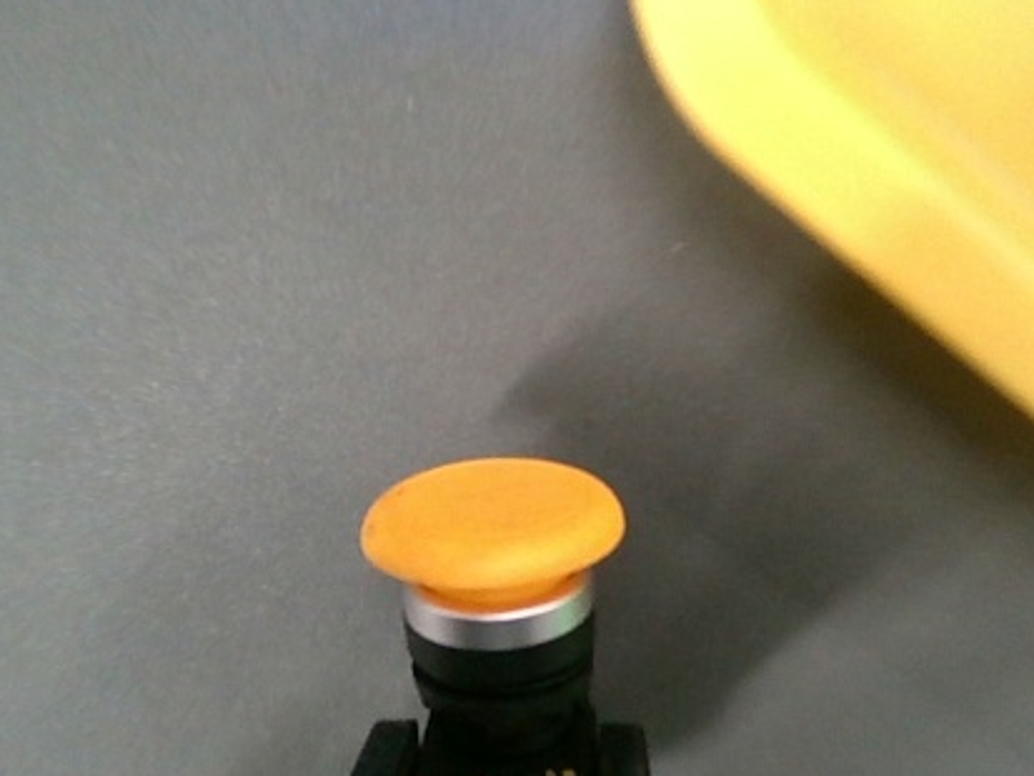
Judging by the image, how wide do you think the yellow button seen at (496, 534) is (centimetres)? Roughly 3.8 cm.
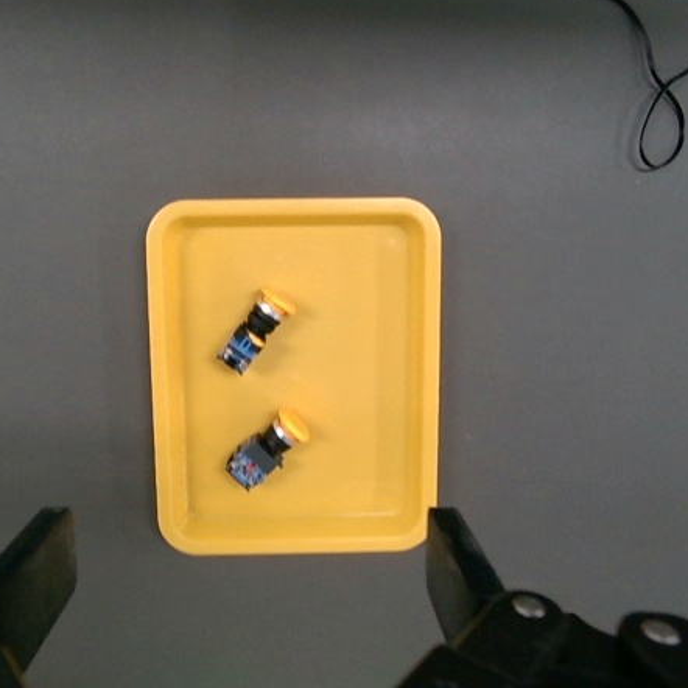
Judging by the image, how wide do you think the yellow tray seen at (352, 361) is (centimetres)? Roughly 26.6 cm.
